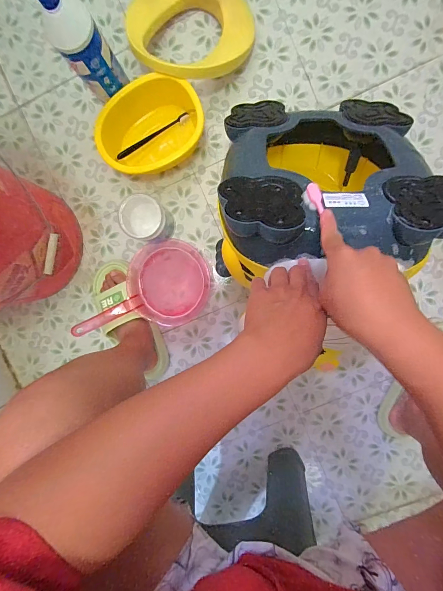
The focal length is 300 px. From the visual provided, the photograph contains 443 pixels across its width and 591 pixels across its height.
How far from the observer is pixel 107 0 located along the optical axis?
2.092 ft

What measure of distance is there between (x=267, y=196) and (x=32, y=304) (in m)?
0.603

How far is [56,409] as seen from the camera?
0.252 metres

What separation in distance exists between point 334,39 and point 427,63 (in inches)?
7.90

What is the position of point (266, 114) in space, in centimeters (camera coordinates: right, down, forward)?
(7.4, -29.8, 49.1)

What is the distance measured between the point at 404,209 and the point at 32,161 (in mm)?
740

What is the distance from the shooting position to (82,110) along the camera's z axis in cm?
65.1

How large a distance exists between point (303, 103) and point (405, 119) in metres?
0.236

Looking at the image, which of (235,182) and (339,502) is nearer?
(235,182)

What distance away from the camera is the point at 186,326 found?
68.0cm

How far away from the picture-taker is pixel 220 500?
0.720 metres

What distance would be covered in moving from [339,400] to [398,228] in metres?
0.481

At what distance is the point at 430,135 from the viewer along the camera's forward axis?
631mm

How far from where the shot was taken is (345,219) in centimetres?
34.1

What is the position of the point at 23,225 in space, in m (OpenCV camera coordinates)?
(-0.312, -0.110, 0.468)

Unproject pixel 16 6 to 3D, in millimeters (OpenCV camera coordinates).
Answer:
(-459, -648, 668)

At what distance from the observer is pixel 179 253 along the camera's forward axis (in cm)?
63.9

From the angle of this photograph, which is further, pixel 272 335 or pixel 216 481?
pixel 216 481

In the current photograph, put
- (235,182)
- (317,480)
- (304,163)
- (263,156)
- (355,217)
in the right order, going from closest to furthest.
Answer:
(355,217) → (235,182) → (263,156) → (304,163) → (317,480)

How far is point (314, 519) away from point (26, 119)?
1.137 metres

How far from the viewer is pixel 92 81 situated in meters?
0.533

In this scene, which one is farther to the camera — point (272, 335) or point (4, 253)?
point (4, 253)

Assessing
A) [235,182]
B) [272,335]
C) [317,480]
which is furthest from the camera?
[317,480]
